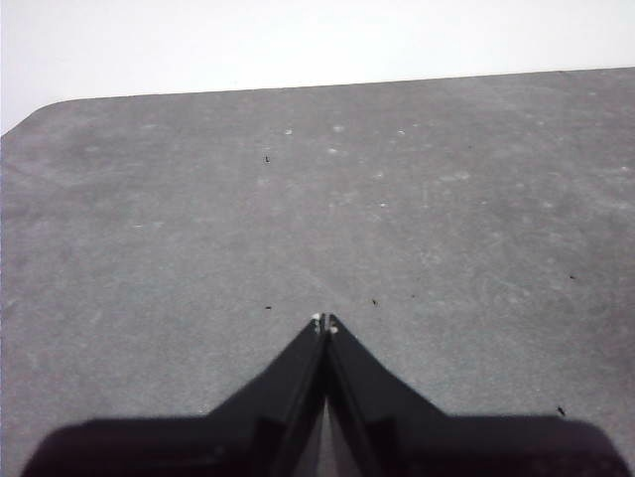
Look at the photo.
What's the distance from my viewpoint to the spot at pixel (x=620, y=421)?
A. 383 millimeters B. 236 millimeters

B. 236 millimeters

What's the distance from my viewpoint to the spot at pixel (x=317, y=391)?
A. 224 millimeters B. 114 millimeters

B. 114 millimeters

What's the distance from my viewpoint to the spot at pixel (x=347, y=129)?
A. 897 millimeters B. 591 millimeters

B. 591 millimeters

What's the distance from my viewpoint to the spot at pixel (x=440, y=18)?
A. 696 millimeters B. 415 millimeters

A. 696 millimeters

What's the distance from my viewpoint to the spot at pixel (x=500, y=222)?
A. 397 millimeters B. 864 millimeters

A. 397 millimeters

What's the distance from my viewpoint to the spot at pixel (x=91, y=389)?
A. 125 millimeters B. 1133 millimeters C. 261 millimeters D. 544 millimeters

C. 261 millimeters

